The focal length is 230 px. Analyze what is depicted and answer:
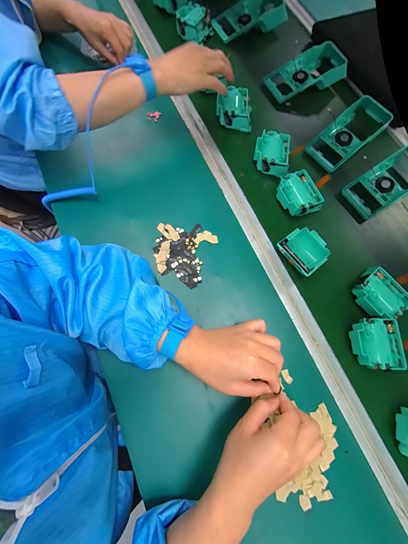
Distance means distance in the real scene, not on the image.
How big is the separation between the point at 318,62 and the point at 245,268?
23.43 inches

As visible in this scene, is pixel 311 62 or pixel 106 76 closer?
pixel 106 76

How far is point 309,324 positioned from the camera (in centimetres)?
38.3

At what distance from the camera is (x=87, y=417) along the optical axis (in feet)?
0.826

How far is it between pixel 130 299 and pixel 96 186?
0.898 ft

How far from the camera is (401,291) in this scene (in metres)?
0.380

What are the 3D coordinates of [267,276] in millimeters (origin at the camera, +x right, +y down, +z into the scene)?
(112, 7, 404)

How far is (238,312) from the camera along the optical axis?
1.262ft

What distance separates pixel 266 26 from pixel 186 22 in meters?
0.222

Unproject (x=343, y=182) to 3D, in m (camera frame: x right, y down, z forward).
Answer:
(0.287, -0.184, 0.476)

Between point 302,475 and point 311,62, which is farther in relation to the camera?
point 311,62

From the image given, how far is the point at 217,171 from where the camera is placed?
0.463 m

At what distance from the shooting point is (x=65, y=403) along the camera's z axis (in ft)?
0.837

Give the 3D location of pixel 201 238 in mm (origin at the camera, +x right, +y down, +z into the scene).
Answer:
(-5, -60, 411)

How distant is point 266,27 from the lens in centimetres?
61.7

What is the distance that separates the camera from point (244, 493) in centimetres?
24.1

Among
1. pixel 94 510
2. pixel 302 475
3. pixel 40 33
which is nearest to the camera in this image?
pixel 94 510

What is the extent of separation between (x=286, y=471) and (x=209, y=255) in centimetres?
29.7

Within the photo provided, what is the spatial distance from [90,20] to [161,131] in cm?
24.5

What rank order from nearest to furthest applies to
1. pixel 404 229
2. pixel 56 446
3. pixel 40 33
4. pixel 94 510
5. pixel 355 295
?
pixel 56 446 → pixel 94 510 → pixel 355 295 → pixel 404 229 → pixel 40 33

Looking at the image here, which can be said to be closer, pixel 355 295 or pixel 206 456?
pixel 206 456

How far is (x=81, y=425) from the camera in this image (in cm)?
23.6

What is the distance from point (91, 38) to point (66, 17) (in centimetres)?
5.4
